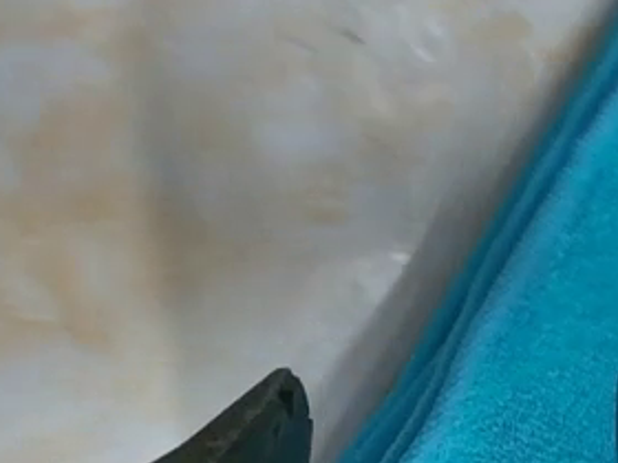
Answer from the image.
What's the camera depth reading for point (80, 51), in cm? Roughly is fine. Just the number.
15
How much distance separates the camera from point (29, 84), in cm? Roughly is fine. Just the number.
15
Camera distance of point (418, 18), in cm? Roughly is fine. Just the number.
17
Find the distance between point (398, 148) and the camera. Report lengths in cm. Roughly is fine. Just the number.
17
What depth would a depth sensor at the camera report for point (140, 62), in cm? Roughly is fine. Just the number.
16
For the log: distance between point (418, 18) and point (118, 239), in cm? Roughly is fine. Just the number.
6
What's the distance from my viewpoint to point (118, 239), in cm? Roughly is fine. Just the number.
16
